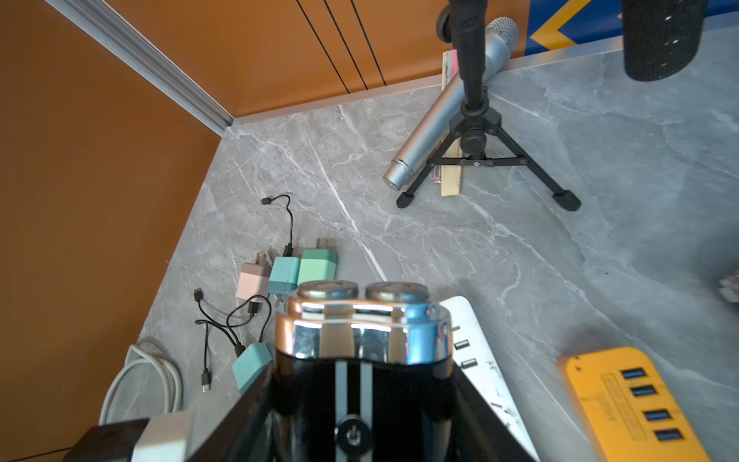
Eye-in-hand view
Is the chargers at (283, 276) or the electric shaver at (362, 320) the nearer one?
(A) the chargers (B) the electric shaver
B
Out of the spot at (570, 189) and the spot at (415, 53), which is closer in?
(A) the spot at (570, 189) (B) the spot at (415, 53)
A
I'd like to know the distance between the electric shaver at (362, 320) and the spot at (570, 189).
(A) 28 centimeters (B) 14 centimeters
A
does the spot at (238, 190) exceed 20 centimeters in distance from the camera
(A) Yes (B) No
A
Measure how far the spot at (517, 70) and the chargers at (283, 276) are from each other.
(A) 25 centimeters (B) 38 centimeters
B
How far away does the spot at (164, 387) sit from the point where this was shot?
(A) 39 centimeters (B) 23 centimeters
A
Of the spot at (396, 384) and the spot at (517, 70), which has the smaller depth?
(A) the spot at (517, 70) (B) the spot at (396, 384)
B
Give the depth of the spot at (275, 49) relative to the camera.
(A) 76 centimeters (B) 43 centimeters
B
